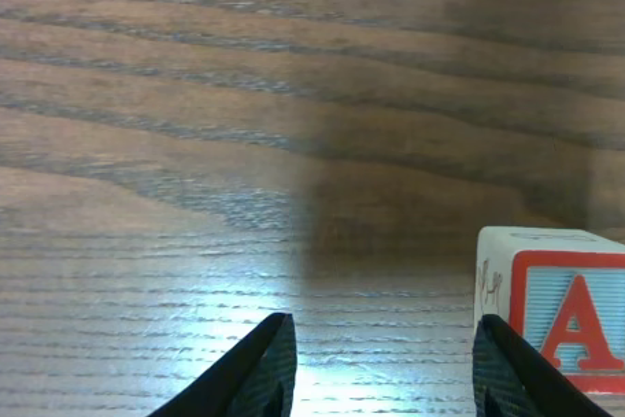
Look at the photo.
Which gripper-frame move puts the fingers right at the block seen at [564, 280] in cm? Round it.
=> right by 4 centimetres, then up by 1 centimetre, then forward by 0 centimetres
